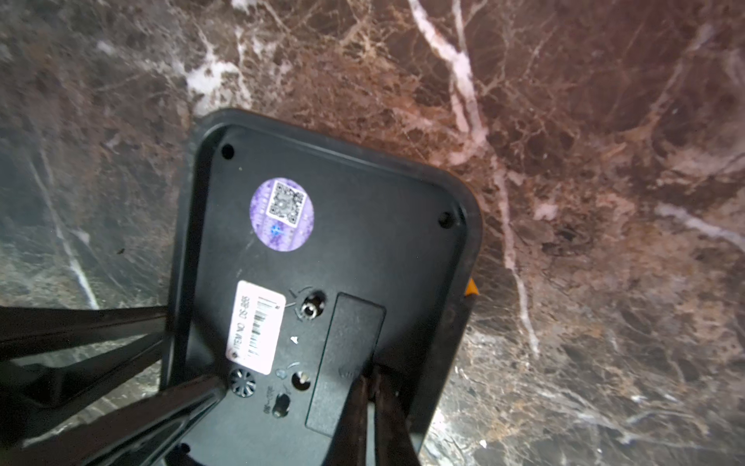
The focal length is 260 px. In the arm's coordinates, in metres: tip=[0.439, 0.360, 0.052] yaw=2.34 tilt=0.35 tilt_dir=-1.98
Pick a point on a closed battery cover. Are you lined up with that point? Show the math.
Closed battery cover: pixel (346, 354)
Where the gripper would land: (381, 337)
Error right in the image ≈ -0.009 m
Error up in the image ≈ 0.012 m, ignoring height (the point only appears below the landing spot because of the viewpoint)
Image right, in the arm's axes = (cos(yaw), sin(yaw)) = (cos(2.34), sin(2.34)) = (-0.696, 0.718)
Image up, in the arm's axes = (-sin(yaw), cos(yaw)) = (-0.718, -0.696)
Move = error right × image right + error up × image up = -0.009 × (-0.696, 0.718) + 0.012 × (-0.718, -0.696) = (-0.002, -0.015) m
New position = tip + move = (0.439, 0.360) + (-0.002, -0.015) = (0.437, 0.345) m
Distance to move = √((-0.002)² + (-0.015)²) = 0.015 m
Lined up (within 0.02 m)? 0.015 < 0.02, so yes
